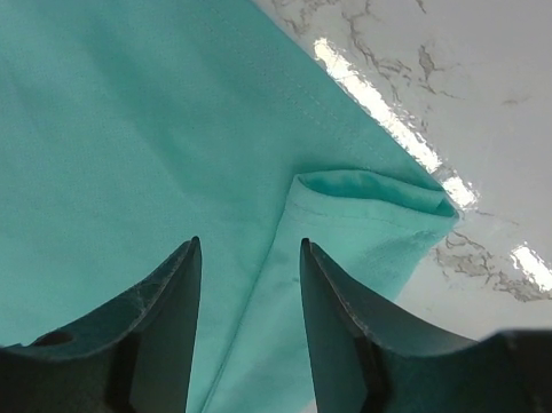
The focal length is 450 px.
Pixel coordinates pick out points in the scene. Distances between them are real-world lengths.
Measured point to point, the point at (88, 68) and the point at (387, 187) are 13 centimetres apart.
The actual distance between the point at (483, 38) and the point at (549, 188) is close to 7 centimetres.
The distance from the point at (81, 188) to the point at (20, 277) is 6 centimetres.
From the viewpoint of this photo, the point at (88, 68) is 18 centimetres away.
